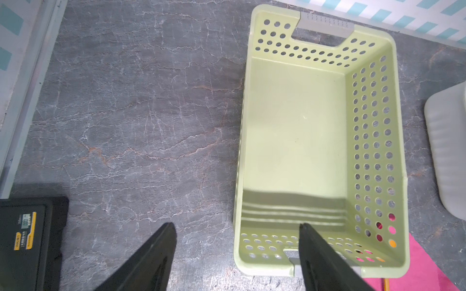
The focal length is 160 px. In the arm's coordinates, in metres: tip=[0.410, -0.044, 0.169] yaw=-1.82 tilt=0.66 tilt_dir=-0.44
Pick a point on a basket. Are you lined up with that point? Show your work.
Basket: at (321, 173)
Going straight down, the gripper lands at: (219, 195)
Gap right in the image ≈ 0.170 m
Gap up in the image ≈ 0.031 m
Image right, in the arm's axes = (cos(yaw), sin(yaw)) = (cos(-1.82), sin(-1.82)) = (-0.247, -0.969)
Image up, in the arm's axes = (-sin(yaw), cos(yaw)) = (0.969, -0.247)
Move = gap right * image right + gap up * image up = 0.170 * (-0.247, -0.969) + 0.031 * (0.969, -0.247) = (-0.012, -0.172) m
Target = tip + move = (0.410, -0.044) + (-0.012, -0.172) = (0.398, -0.216) m
Length of the move = sqrt((-0.012)^2 + (-0.172)^2) = 0.172 m
Lined up (within 0.02 m)? 0.172 >= 0.02, so no
